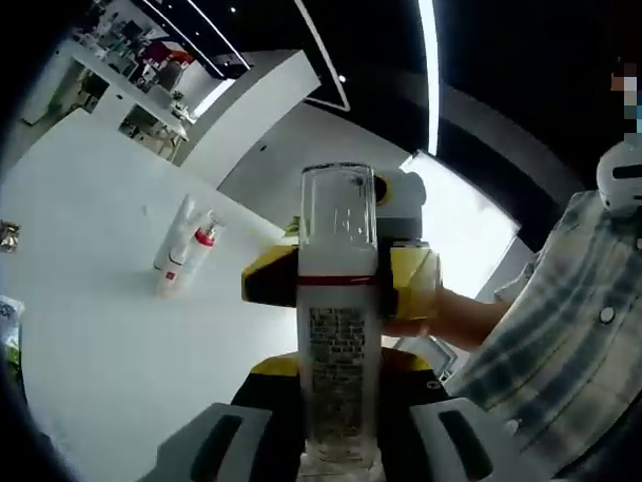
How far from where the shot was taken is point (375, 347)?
0.067 meters

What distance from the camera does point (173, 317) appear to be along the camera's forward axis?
0.990ft

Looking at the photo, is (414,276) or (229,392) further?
(229,392)

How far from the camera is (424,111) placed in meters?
2.053

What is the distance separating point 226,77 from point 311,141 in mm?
3519

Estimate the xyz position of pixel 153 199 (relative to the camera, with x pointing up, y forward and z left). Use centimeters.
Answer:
(12.8, 52.3, 50.7)

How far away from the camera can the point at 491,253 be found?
2.104 m

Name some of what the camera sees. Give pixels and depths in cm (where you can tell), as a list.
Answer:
- white table [104,342]
- plaid shirt [563,331]
- tall bottle [337,321]: 7.0 cm

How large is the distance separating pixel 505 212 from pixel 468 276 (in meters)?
1.039

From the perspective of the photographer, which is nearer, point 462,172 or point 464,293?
point 464,293

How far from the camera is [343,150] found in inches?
117.11

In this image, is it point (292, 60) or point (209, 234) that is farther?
point (292, 60)

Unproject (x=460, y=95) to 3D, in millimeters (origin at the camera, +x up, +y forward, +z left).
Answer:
(1381, 1435, -1257)

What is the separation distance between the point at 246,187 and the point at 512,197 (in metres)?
3.763

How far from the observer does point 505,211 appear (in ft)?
6.980

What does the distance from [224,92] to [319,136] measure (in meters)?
1.613

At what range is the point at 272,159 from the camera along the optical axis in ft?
10.691

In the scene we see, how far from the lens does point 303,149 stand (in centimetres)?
315.5
